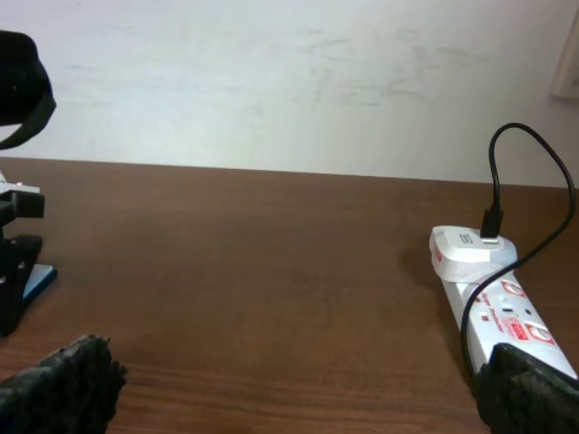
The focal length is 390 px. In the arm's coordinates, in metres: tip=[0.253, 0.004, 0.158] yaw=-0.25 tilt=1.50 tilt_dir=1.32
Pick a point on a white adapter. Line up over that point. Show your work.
White adapter: at (469, 257)
Where the gripper would land: below the image
Offset right in the image ~ 0.151 m
Offset up in the image ~ 0.218 m
Image right, in the arm's axes = (cos(yaw), sin(yaw)) = (cos(-0.25), sin(-0.25)) = (0.969, -0.247)
Image up, in the arm's axes = (-sin(yaw), cos(yaw)) = (0.247, 0.969)
Move = offset right * image right + offset up * image up = 0.151 * (0.969, -0.247) + 0.218 * (0.247, 0.969) = (0.200, 0.174) m
New position = tip + move = (0.253, 0.004) + (0.200, 0.174) = (0.453, 0.178) m
Length of the move = sqrt(0.200**2 + 0.174**2) = 0.265 m
Lined up before the move (within 0.02 m)? 0.265 >= 0.02, so no
